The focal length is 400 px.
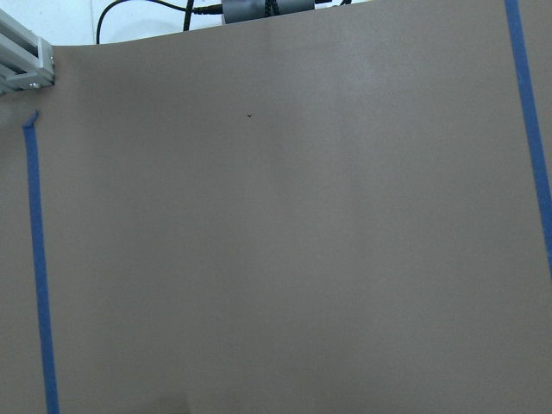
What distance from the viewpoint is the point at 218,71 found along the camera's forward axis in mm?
327

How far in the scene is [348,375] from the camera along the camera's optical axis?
0.984ft

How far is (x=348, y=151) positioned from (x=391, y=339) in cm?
14.7

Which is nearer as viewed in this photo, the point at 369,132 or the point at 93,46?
the point at 369,132

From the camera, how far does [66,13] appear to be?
417 mm

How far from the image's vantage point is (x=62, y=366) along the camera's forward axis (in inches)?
12.41

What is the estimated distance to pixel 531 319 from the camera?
0.965 ft

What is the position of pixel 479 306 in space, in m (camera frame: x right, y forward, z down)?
(0.151, 0.298, 0.075)

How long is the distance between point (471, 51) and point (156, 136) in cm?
26.1

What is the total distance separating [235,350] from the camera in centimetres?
30.8

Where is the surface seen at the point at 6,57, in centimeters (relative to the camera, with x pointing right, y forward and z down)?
(-20.0, 29.3, -11.0)

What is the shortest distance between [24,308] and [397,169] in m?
0.318

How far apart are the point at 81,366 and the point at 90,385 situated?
1.6 centimetres

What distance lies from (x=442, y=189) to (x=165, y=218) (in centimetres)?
21.8

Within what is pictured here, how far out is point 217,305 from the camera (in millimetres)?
312

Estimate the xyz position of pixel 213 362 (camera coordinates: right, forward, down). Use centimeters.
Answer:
(-4.9, 30.8, 12.1)

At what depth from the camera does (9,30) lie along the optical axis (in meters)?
0.284

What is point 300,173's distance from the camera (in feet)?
1.036

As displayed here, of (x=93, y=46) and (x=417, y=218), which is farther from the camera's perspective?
(x=93, y=46)

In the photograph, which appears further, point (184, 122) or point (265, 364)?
point (184, 122)

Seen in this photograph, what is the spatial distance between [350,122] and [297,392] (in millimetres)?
212
